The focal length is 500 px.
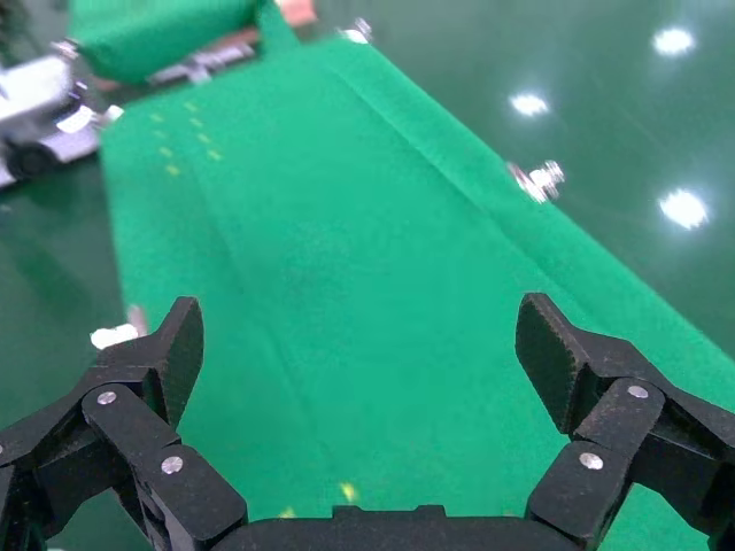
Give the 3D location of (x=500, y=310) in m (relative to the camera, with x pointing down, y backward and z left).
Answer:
(0.040, -0.575, -0.148)

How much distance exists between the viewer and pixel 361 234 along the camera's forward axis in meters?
0.678

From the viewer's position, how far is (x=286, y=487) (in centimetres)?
49.0

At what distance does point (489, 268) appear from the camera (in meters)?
0.614

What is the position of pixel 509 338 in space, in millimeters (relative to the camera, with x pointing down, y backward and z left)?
(68, -551, -151)

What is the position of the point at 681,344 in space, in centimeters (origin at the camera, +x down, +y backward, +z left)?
(7.2, -53.7, -32.2)

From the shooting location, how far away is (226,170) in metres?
0.808

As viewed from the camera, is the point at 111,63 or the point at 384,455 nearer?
the point at 384,455

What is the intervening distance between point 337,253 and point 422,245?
0.364ft

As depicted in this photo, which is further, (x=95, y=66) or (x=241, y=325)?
(x=95, y=66)

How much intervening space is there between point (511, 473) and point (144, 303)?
1.624 feet

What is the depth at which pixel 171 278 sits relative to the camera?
675mm

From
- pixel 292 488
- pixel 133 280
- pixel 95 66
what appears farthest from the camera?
pixel 95 66

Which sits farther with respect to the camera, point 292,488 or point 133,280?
point 133,280

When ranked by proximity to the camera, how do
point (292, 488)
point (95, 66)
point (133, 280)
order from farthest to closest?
point (95, 66), point (133, 280), point (292, 488)

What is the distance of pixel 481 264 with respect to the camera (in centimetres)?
61.8

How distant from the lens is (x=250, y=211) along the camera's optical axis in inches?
29.05

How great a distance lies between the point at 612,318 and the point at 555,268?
3.27 inches

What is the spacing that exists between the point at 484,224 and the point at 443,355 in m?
0.197

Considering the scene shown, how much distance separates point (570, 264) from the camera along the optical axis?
0.601 m

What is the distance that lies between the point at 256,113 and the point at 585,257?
1.995ft

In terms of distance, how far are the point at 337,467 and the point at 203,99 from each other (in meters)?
0.769

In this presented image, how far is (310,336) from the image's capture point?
0.590m
